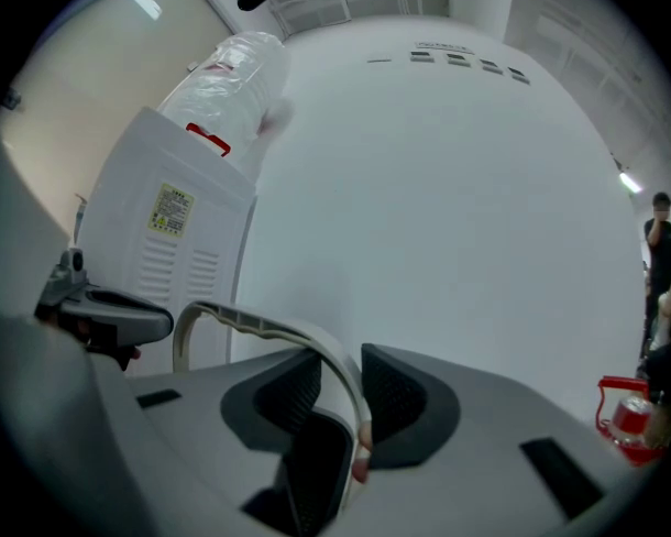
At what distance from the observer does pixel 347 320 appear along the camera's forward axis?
245mm

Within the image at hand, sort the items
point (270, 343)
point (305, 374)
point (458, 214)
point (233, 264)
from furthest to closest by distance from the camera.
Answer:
1. point (233, 264)
2. point (270, 343)
3. point (458, 214)
4. point (305, 374)

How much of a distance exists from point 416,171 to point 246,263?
14.52 inches

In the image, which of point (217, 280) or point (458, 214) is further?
point (217, 280)

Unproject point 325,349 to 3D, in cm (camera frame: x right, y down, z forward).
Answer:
(-0.6, 5.0, 9.7)

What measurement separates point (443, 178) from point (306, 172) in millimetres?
263

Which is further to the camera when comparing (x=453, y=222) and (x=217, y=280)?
(x=217, y=280)

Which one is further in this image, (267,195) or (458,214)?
(267,195)

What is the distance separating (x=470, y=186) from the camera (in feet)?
0.704

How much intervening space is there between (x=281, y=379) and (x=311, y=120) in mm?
515

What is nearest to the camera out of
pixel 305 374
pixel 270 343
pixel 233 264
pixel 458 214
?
pixel 305 374

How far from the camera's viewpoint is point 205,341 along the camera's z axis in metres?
0.254

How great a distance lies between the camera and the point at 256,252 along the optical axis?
12.41 inches

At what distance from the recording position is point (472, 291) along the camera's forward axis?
197 mm

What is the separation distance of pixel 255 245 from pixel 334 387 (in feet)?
0.975

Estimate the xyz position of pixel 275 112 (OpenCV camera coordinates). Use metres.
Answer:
(-0.197, -0.501, 0.396)

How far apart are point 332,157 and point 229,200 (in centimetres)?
22.3

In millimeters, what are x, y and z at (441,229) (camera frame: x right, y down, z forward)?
(162, -59, 223)

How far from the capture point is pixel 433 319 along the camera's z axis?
0.686ft

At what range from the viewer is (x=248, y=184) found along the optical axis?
12.23 inches

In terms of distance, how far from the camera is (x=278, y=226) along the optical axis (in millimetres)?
308

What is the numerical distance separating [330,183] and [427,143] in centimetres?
20.7

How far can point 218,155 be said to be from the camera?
22.8 cm
